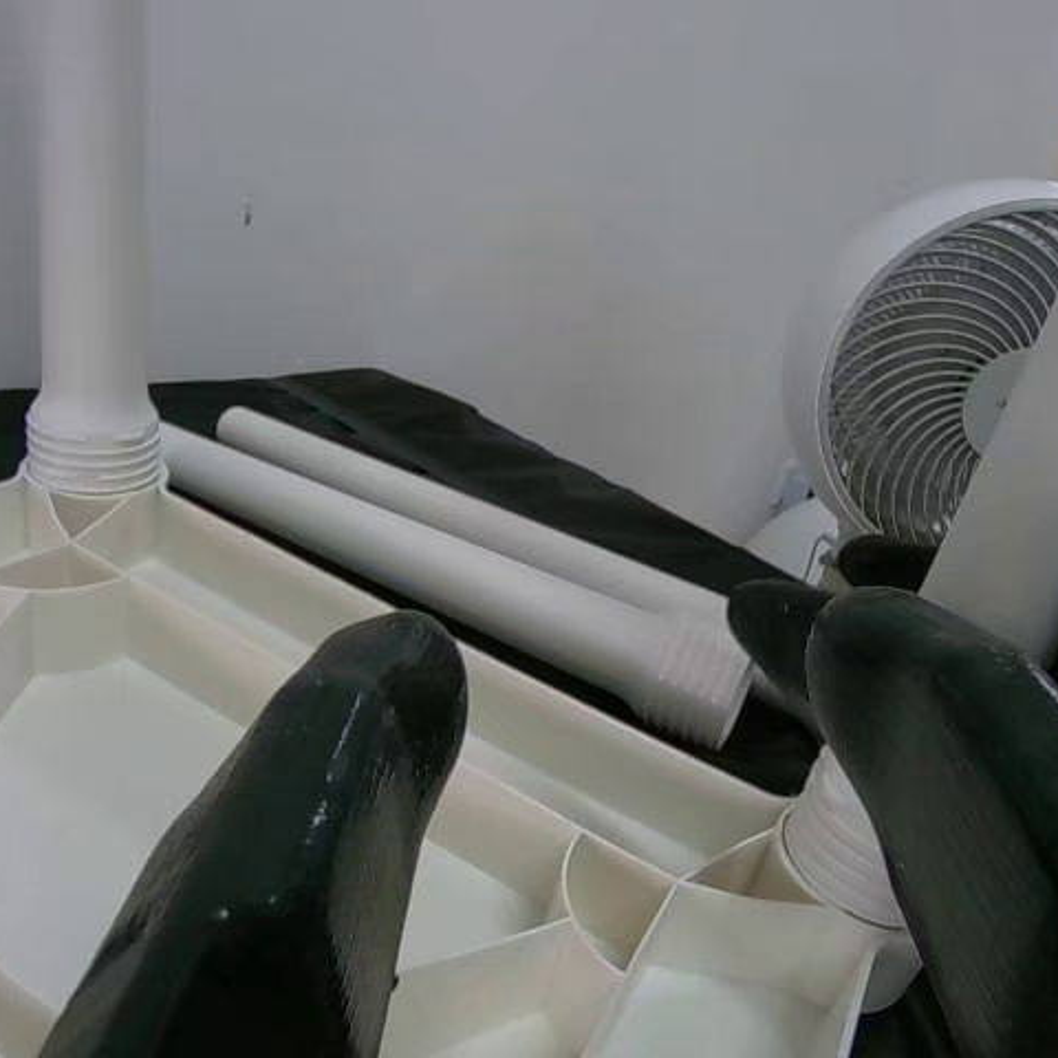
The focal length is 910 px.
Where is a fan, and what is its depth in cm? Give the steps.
Location: (909, 353)
Edge pixels: (833, 509), (987, 182)
Size in pixels = sqrt((987 - 833)^2 + (509 - 182)^2) = 361 px
True size: about 22.2 cm
Depth = focal length * true size / size in pixels = 910 * 22.2 / 361 = 56.0 cm
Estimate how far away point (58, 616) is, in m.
0.30
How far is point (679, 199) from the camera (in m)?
0.84
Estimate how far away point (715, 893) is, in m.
0.25
